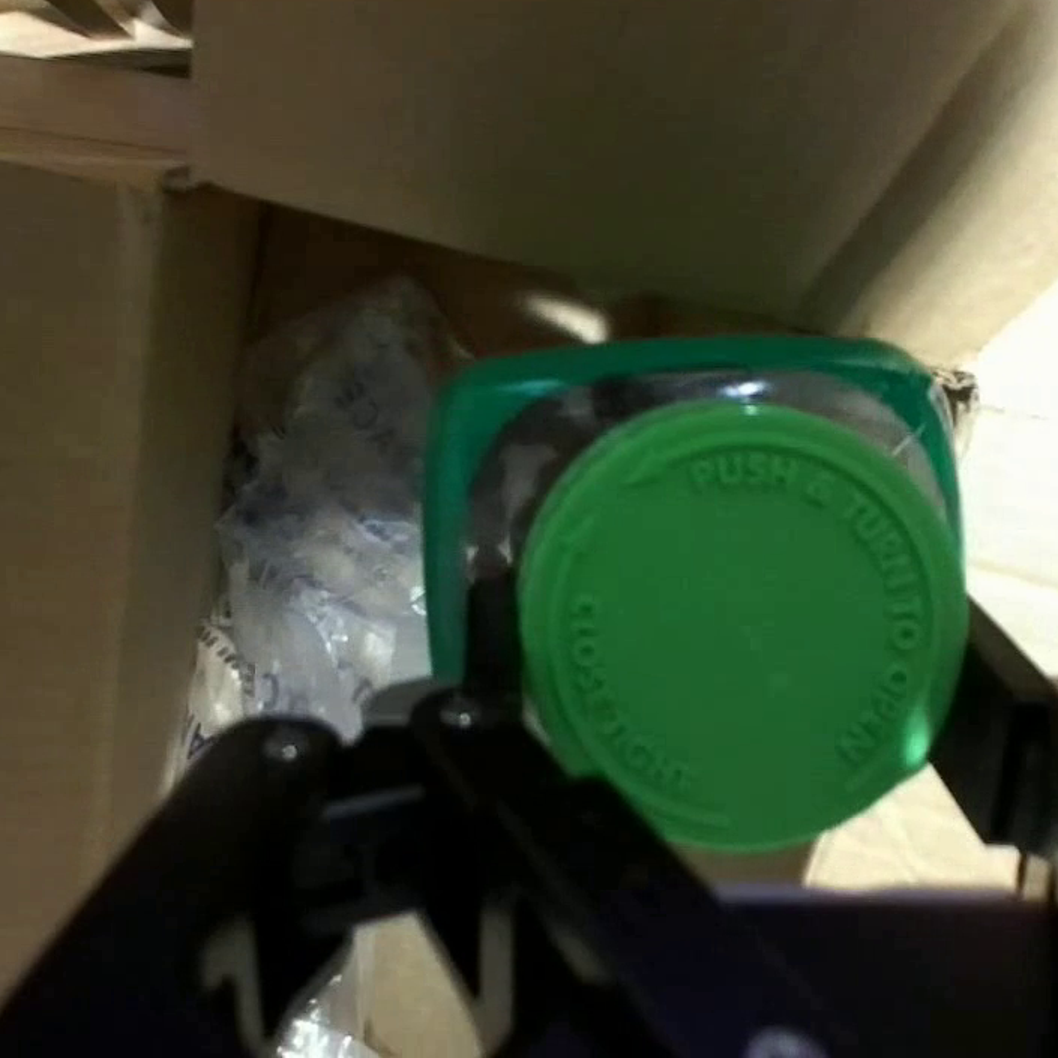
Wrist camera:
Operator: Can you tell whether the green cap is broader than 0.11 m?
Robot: no
